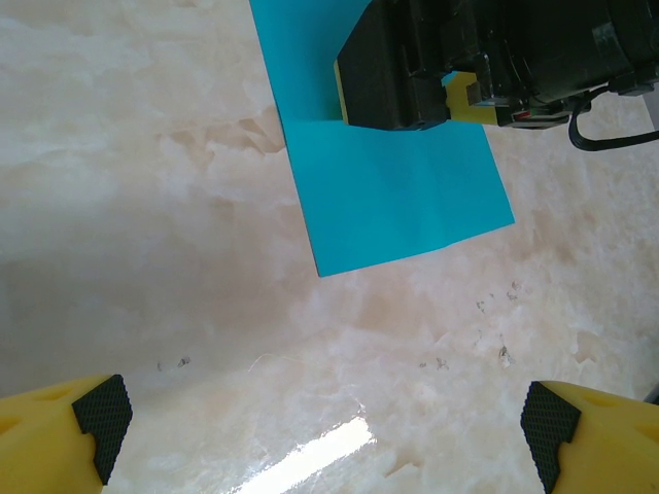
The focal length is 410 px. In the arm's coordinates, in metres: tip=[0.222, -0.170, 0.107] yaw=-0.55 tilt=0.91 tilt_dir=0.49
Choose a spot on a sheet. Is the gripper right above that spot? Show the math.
Sheet: pixel (402, 196)
Where the gripper would land: (201, 385)
Error right in the picture ≈ 0.116 m
Error up in the picture ≈ 0.116 m
Picture right, in the arm's axes = (cos(yaw), sin(yaw)) = (cos(-0.55), sin(-0.55)) = (0.853, -0.523)
Picture up, in the arm's axes = (-sin(yaw), cos(yaw)) = (0.523, 0.853)
Move = error right × picture right + error up × picture up = 0.116 × (0.853, -0.523) + 0.116 × (0.523, 0.853) = (0.160, 0.038) m
New position = tip + move = (0.222, -0.170) + (0.160, 0.038) = (0.382, -0.132) m
Length of the move = √(0.160² + 0.038²) = 0.164 m
Lined up (within 0.02 m)? 0.164 ≥ 0.02, so no
